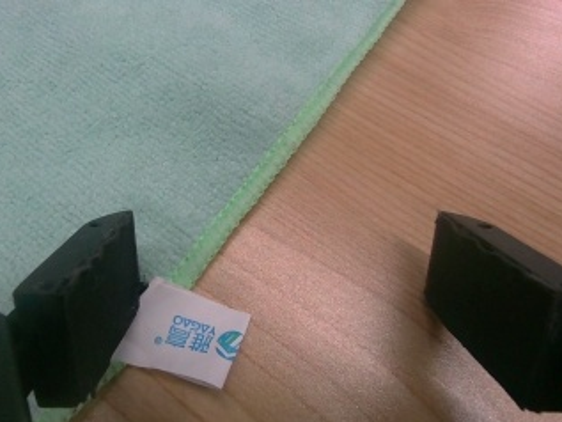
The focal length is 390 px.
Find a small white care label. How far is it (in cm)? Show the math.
Location: (185, 332)
Edge pixels: (136, 318), (233, 357)
Size in the image = √((233 − 136)² + (357 − 318)²) = 105 px
Physical size ≈ 2.5 cm
Depth = focal length × physical size / size in the image = 390 × 2.5 / 105 = 9.3 cm
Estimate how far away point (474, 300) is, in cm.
7.4
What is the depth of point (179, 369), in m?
0.088
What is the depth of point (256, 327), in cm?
9.9
